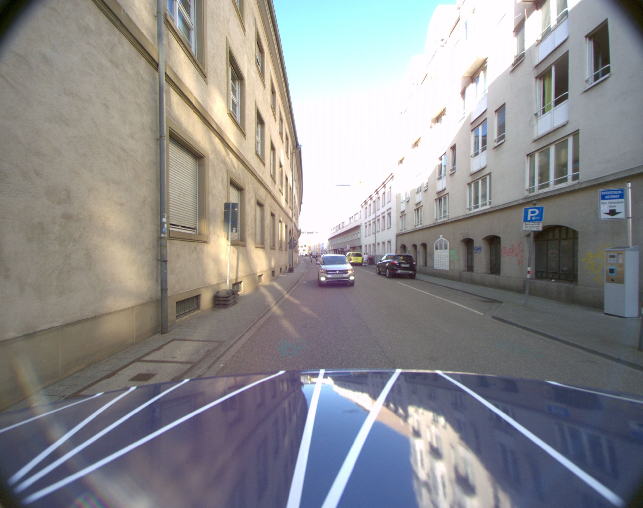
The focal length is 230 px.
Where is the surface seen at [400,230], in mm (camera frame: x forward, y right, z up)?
(21954, 7514, 2531)

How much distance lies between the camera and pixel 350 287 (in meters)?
11.3

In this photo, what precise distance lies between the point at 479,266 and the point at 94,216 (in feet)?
43.3

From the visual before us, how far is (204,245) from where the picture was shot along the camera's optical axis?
5855 millimetres

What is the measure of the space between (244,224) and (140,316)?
5418mm

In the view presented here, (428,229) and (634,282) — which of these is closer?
(634,282)

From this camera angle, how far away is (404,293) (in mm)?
9949

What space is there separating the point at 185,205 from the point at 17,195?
3.14m

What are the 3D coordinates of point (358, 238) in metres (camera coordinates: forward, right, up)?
(39.95, 6.34, 3.20)

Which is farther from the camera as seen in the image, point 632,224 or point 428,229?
point 428,229

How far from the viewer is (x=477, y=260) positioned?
1100cm

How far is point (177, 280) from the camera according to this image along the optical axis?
4833 millimetres

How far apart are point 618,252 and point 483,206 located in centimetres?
535

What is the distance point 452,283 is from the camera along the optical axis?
497 inches

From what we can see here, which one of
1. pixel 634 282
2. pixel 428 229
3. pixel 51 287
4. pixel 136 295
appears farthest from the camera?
pixel 428 229

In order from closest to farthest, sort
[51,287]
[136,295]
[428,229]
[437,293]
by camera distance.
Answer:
[51,287], [136,295], [437,293], [428,229]

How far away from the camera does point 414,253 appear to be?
19.1m

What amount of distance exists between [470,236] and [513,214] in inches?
107

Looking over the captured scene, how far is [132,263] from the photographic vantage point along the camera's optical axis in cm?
370

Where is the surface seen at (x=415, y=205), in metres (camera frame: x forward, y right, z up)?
(18.30, 7.52, 4.14)

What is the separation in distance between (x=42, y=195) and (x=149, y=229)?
1545 millimetres

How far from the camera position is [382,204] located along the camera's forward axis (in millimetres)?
27809

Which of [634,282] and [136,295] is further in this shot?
[634,282]
